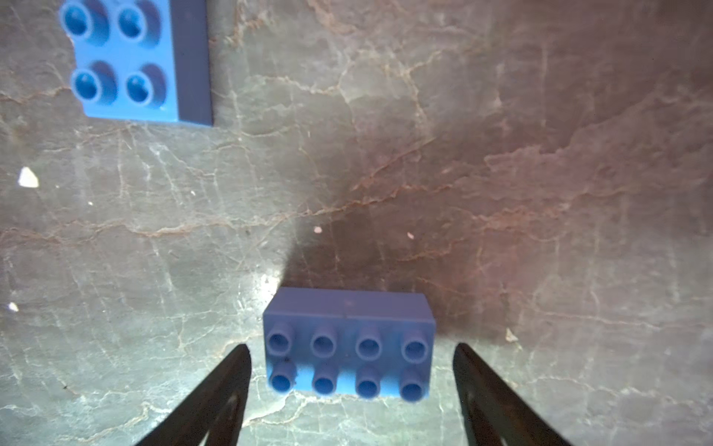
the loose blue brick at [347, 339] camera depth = 0.090 m
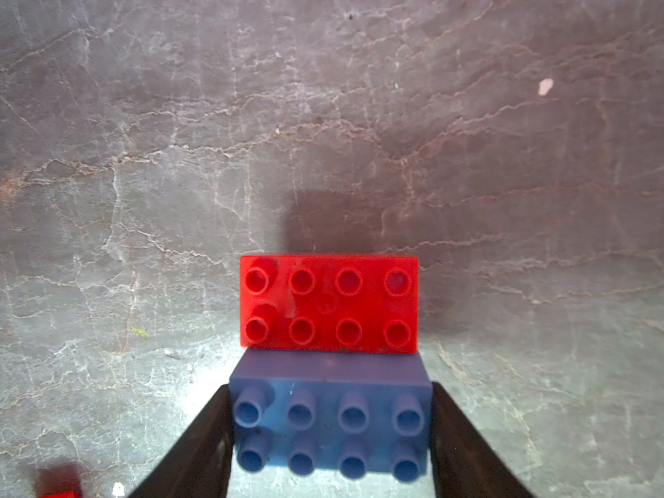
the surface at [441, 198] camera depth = 0.131 m
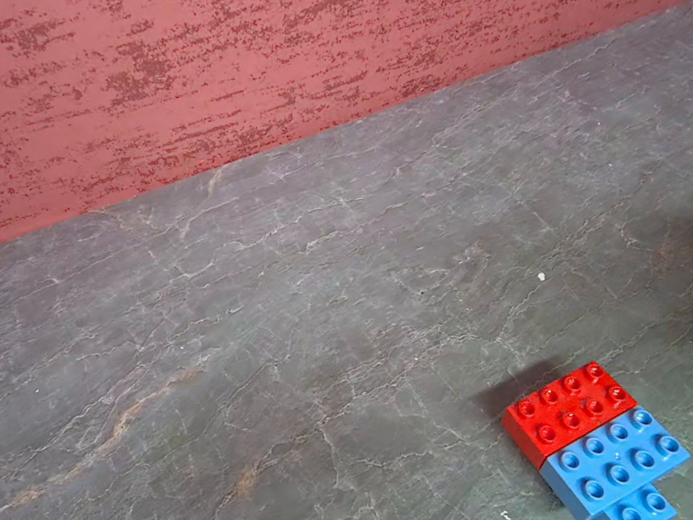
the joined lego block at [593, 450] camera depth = 0.259 m
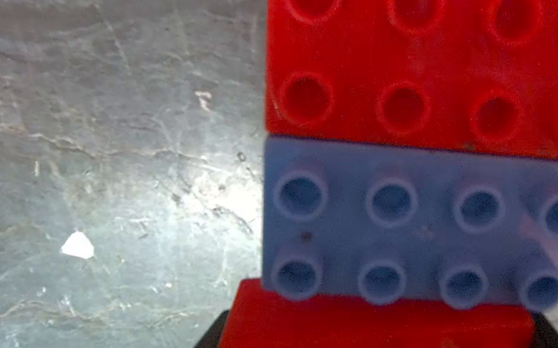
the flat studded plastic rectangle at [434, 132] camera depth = 0.066 m
